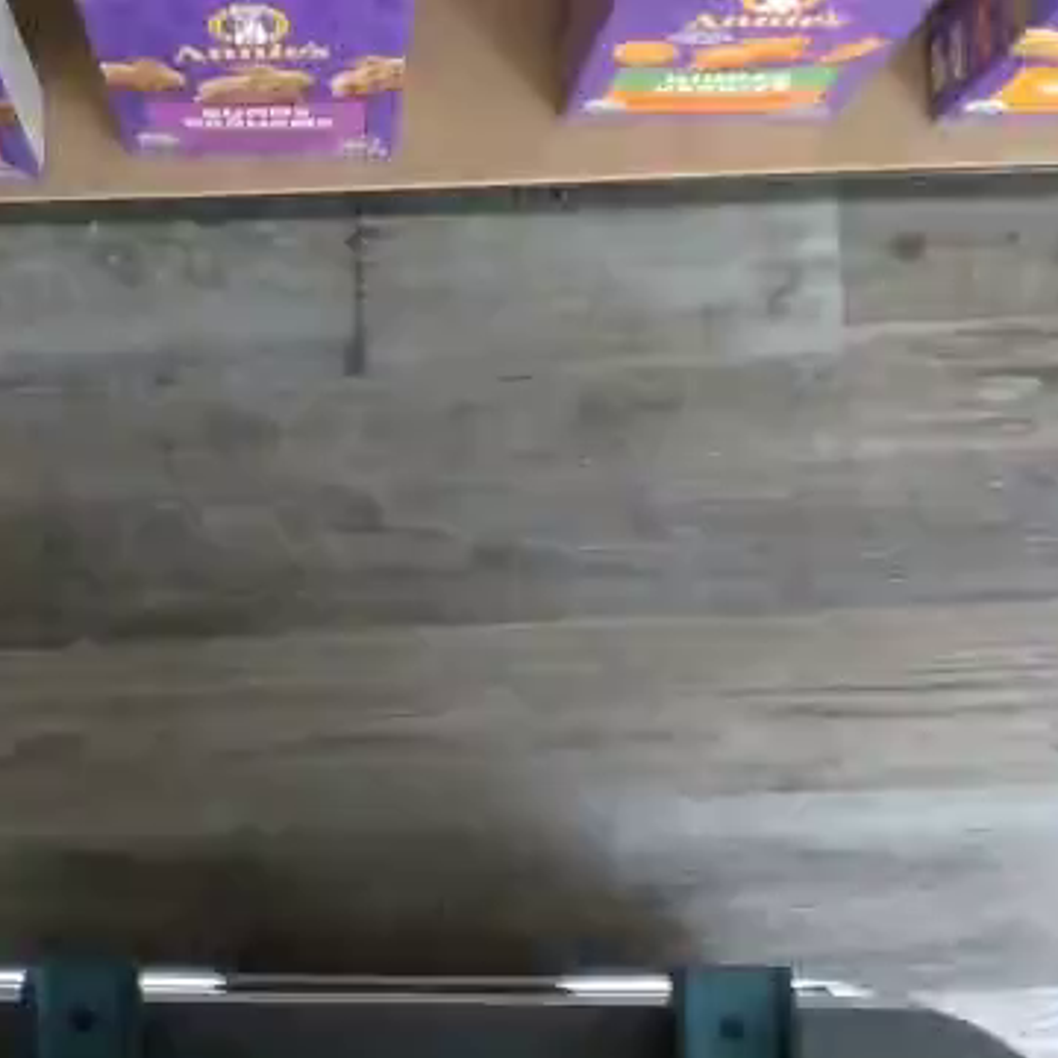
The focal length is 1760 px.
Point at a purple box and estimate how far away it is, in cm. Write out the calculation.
Pixel: (783, 57)
Endpoints: (586, 57), (889, 57)
Span in the image = 889 - 586 = 303 px
Actual span: about 13.8 cm
Depth = focal length * actual span / span in the image = 1760 * 13.8 / 303 = 80.2 cm
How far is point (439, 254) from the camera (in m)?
0.987
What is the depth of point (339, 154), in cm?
90.6
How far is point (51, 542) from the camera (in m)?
0.991
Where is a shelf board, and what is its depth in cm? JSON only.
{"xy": [489, 127], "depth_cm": 92.0}
